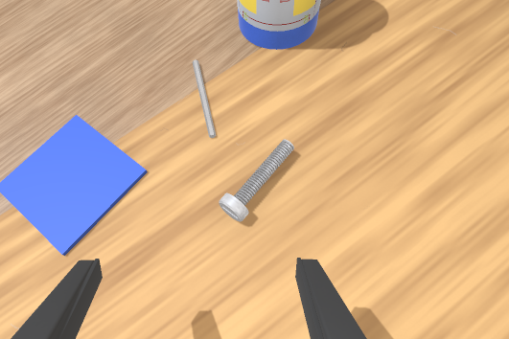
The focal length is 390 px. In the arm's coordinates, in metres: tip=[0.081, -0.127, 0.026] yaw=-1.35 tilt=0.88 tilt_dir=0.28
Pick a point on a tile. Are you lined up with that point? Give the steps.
Tile: pixel (71, 183)
Where the gripper would land if lowered vertically: (217, 295)
Offset right in the image ≈ -0.080 m
Offset up in the image ≈ 0.061 m
Image right, in the arm's axes = (cos(yaw), sin(yaw)) = (cos(-1.35), sin(-1.35)) = (0.219, -0.976)
Image up, in the arm's axes = (-sin(yaw), cos(yaw)) = (0.976, 0.219)
Move = offset right × image right + offset up × image up = -0.080 × (0.219, -0.976) + 0.061 × (0.976, 0.219) = (0.042, 0.091) m
Target = tip + move = (0.081, -0.127) + (0.042, 0.091) = (0.123, -0.036) m
Length of the move = √(0.042² + 0.091²) = 0.100 m
Lined up (within 0.02 m)? 0.100 ≥ 0.02, so no
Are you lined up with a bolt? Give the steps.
Bolt: pixel (255, 182)
Where the gripper would land if lowered vertically: (217, 295)
Offset right in the image ≈ 0.021 m
Offset up in the image ≈ 0.053 m
Image right, in the arm's axes = (cos(yaw), sin(yaw)) = (cos(-1.35), sin(-1.35)) = (0.219, -0.976)
Image up, in the arm's axes = (-sin(yaw), cos(yaw)) = (0.976, 0.219)
Move = offset right × image right + offset up × image up = 0.021 × (0.219, -0.976) + 0.053 × (0.976, 0.219) = (0.056, -0.009) m
Target = tip + move = (0.081, -0.127) + (0.056, -0.009) = (0.137, -0.136) m
Length of the move = √(0.056² + (-0.009)²) = 0.057 m
Lined up (within 0.02 m)? 0.057 ≥ 0.02, so no
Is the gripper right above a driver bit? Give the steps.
Driver bit: pixel (203, 100)
Where the gripper would land if lowered vertically: (217, 295)
Offset right in the image ≈ -0.007 m
Offset up in the image ≈ 0.110 m
Image right, in the arm's axes = (cos(yaw), sin(yaw)) = (cos(-1.35), sin(-1.35)) = (0.219, -0.976)
Image up, in the arm's axes = (-sin(yaw), cos(yaw)) = (0.976, 0.219)
Move = offset right × image right + offset up × image up = -0.007 × (0.219, -0.976) + 0.110 × (0.976, 0.219) = (0.106, 0.031) m
Target = tip + move = (0.081, -0.127) + (0.106, 0.031) = (0.187, -0.096) m
Length of the move = √(0.106² + 0.031²) = 0.110 m
Lined up (within 0.02 m)? 0.110 ≥ 0.02, so no
